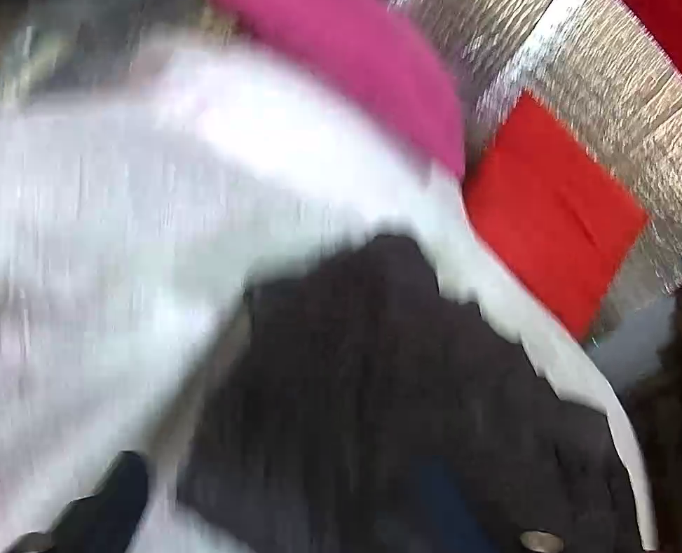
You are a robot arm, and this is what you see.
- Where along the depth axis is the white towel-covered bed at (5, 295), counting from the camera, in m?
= 0.190
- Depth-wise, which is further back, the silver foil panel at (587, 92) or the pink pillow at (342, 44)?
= silver foil panel
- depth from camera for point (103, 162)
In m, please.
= 0.316
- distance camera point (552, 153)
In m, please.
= 0.794
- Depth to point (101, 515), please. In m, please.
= 0.063
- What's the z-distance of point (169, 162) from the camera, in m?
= 0.369
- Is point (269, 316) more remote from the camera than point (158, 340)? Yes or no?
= yes
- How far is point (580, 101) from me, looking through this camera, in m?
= 0.786
